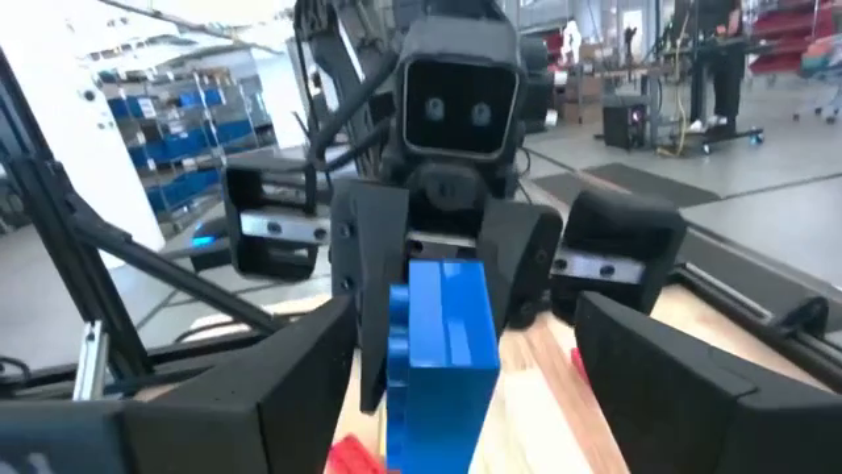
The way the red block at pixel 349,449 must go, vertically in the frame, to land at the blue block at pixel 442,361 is up.
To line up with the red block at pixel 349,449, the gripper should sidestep left.
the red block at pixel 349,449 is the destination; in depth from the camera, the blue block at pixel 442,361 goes farther
